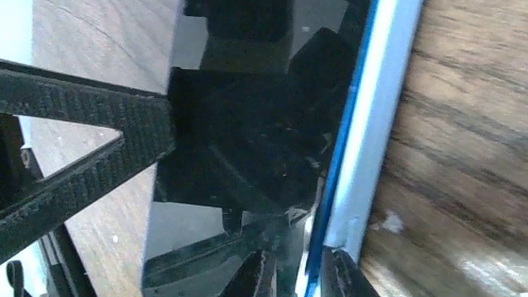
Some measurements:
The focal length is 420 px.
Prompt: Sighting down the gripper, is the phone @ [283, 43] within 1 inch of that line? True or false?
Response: False

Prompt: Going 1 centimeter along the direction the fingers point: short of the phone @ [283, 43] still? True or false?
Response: True

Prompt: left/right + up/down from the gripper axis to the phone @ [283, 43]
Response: Left 4 mm / up 47 mm

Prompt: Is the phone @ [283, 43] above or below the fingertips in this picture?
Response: Above

